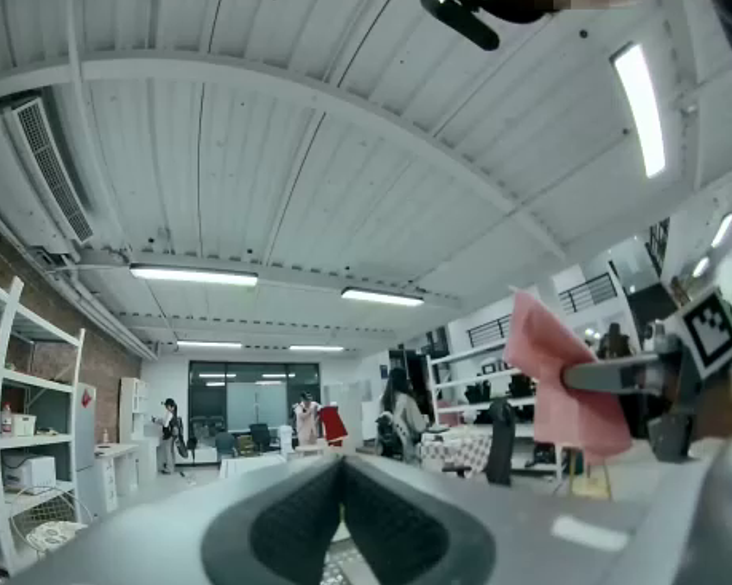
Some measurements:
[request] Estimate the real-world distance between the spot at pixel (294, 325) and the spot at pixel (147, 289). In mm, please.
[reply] 2654 millimetres.
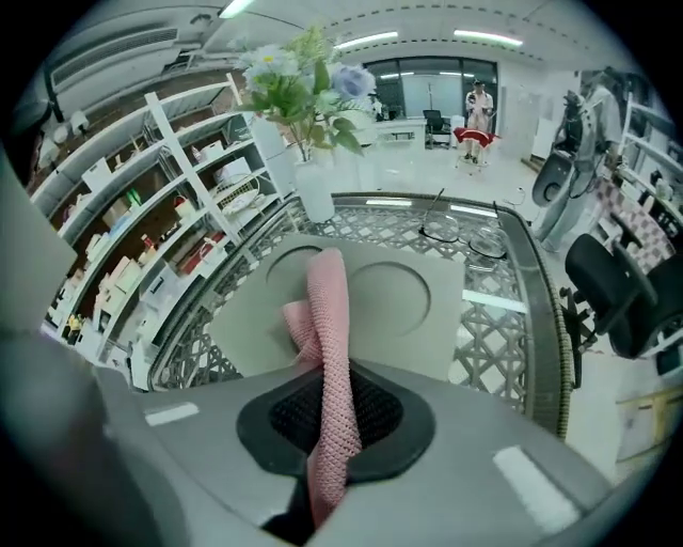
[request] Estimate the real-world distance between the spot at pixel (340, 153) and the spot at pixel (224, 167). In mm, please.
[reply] 3160 millimetres.
